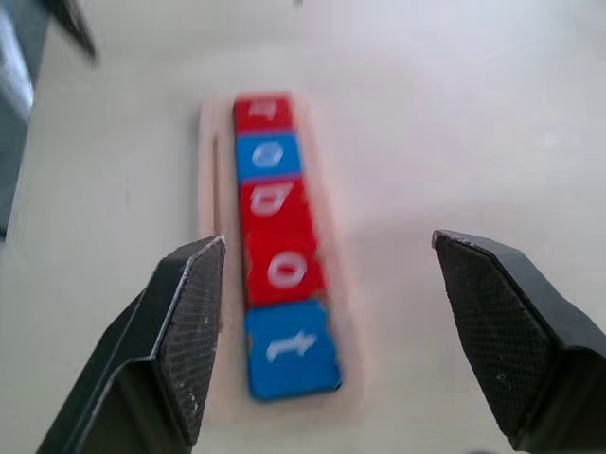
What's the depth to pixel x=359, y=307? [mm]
The z-distance from the camera to pixel x=359, y=307 is 161 mm.

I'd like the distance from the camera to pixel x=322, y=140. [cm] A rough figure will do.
Pixel x=322, y=140 appears at a camera distance of 22 cm.

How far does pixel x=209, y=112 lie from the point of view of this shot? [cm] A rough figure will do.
Seen from the camera, pixel x=209, y=112 lies at a depth of 23 cm.

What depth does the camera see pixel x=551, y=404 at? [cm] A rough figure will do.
Measured from the camera, pixel x=551, y=404 is 6 cm away.

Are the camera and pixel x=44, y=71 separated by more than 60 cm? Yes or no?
no

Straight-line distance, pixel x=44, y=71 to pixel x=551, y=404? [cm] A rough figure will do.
The straight-line distance between pixel x=44, y=71 and pixel x=551, y=404 is 32 cm.

